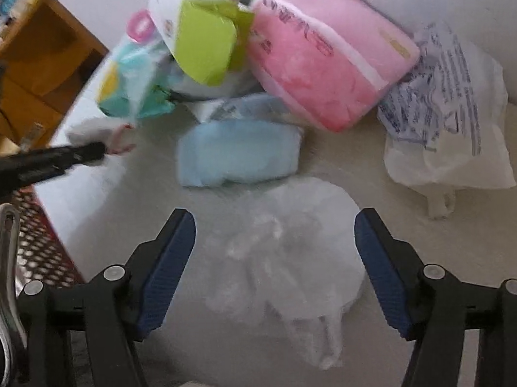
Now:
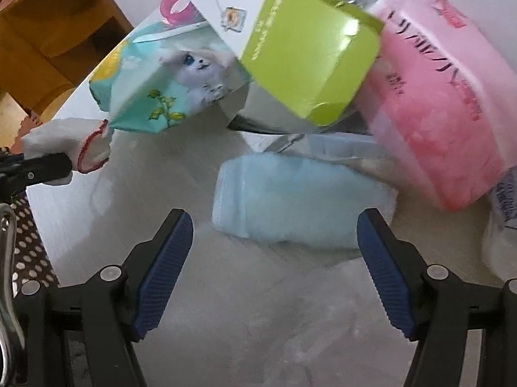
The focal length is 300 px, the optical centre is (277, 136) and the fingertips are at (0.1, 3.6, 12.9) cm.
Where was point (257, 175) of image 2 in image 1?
[204, 140]
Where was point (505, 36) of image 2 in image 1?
out of view
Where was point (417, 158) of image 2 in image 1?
[289, 94]
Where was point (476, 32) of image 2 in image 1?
out of view
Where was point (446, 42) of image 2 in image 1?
[305, 8]
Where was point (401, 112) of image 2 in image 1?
[269, 64]
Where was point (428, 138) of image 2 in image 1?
[294, 77]
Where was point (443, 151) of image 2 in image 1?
[308, 84]
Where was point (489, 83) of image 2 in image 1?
[343, 27]
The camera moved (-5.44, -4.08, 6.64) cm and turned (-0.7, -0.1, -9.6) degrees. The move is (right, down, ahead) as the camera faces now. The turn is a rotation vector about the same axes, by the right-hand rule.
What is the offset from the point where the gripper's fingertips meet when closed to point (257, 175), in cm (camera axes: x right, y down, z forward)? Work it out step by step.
Match in image 1: (204, 140)
Lens distortion: small
Without the rotation = (204, 140) rotated by (0.7, 0.1, 9.6) degrees = (205, 124)
Parallax in x = 205 - 257 = -52 px
Pixels from centre = 205 - 277 = -72 px
Depth = (focal length * move right - pixels from centre * move ahead) / parallax = (300 * (-5.44) - (-72) * 6.64) / (-52) = (-1632 - (-478.08)) / (-52) = -1153.92 / (-52) = 22.2 cm
Right of the camera = (x - centre x) * depth / focal length = (257 - 277) * 22.2 / 300 = -1.5 cm
Down from the camera = (y - centre y) * depth / focal length = (175 - 136) * 22.2 / 300 = 2.9 cm
Offset = (right, down, depth) - fingertips = (-1.5, 2.9, 22.2) - (0.1, 3.6, 12.9) = (-1.6, -0.7, 9.3) cm
Between the fingers? no
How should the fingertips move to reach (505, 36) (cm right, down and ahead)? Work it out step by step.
Match in image 1: out of view, so can't triangulate
Depth by eye ~ 15.2 cm
Right of the camera ~ 15.6 cm
Down from the camera ~ -6.8 cm
Offset = (right, down, depth) - fingertips = (15.6, -6.8, 15.2) - (0.1, 3.6, 12.9) = (15.5, -10.4, 2.3) cm
Between the fingers? no
